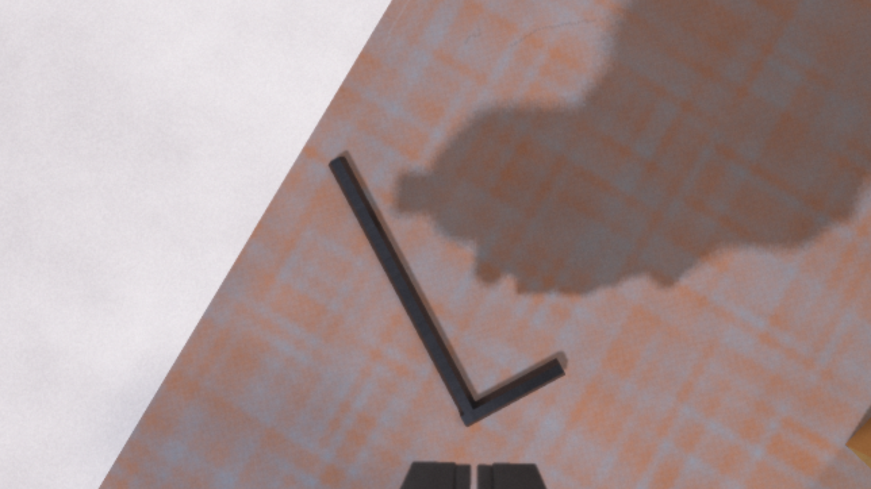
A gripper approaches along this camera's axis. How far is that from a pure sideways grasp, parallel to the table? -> About 85°
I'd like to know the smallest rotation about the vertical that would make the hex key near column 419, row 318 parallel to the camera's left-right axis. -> About 62°
